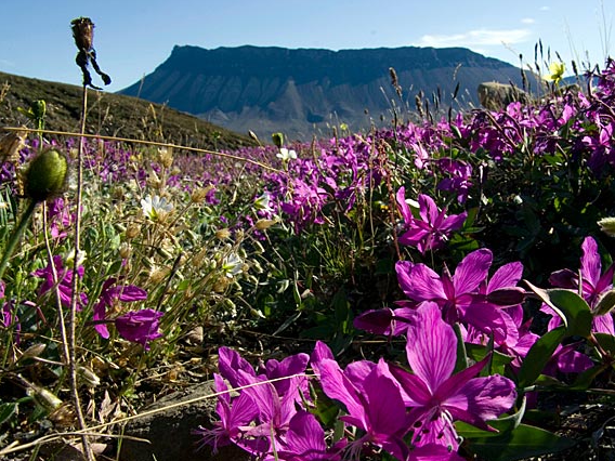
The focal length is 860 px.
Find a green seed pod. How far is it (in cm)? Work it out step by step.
Location: (46, 175)
Endpoints: (33, 200), (57, 150)
Span in the image = √((57 - 33)² + (200 - 150)²) = 55 px
Physical span ≈ 1.4 cm
Distance = focal length · physical span / span in the image = 860 · 1.4 / 55 = 21.9 cm
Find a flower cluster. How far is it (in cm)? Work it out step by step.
Location: (370, 416)
Endpoints: (206, 442), (515, 392)
Span in the image = √((515 - 206)² + (442 - 392)²) = 313 px
Physical span ≈ 9.6 cm
Distance = focal length · physical span / span in the image = 860 · 9.6 / 313 = 26.4 cm
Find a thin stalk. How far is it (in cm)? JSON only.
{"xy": [72, 327], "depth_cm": 28.9}
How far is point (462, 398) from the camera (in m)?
0.25
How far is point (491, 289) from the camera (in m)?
0.30
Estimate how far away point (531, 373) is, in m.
0.29
